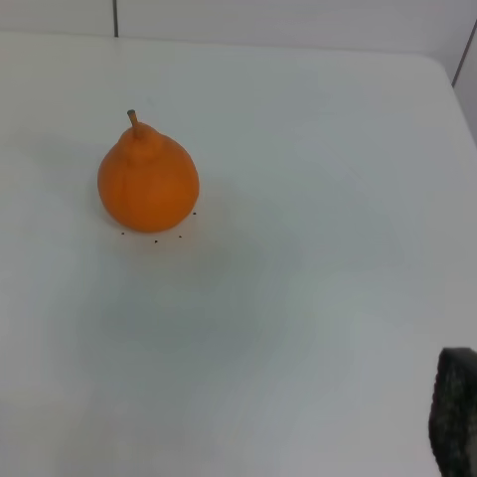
- Please find the distance between the orange and the gripper's fingertips.
- approx. 352 millimetres
